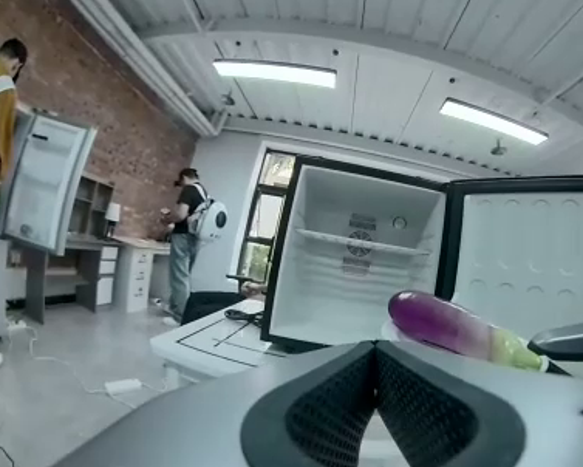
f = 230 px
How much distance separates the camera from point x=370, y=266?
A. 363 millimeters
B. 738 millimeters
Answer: B
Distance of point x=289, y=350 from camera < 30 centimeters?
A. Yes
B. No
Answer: B
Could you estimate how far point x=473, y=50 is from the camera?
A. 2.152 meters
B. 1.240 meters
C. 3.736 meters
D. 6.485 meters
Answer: B
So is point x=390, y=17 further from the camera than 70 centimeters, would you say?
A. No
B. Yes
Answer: B
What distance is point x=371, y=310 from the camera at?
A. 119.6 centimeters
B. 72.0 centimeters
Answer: B
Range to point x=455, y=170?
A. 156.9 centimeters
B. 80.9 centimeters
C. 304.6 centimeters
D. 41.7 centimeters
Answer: C
